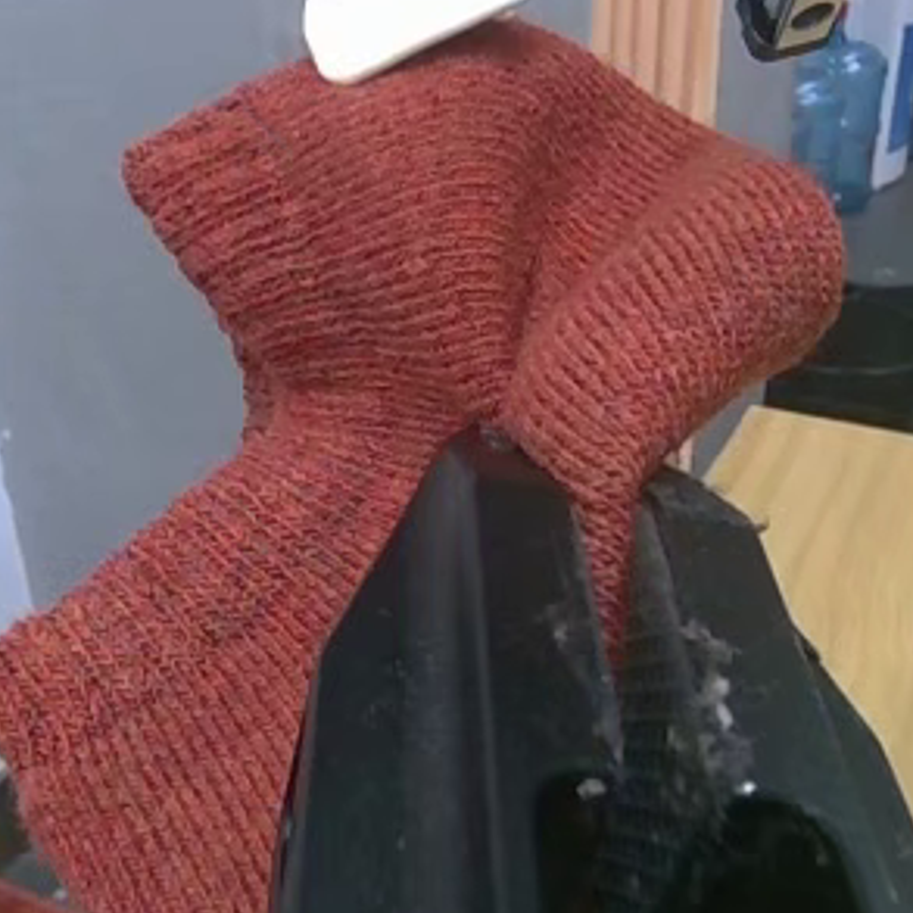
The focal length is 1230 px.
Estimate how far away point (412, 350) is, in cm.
10.6
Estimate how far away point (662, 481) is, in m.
0.092
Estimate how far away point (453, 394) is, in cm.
10.5
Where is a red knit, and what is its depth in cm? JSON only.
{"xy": [437, 247], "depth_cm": 10.5}
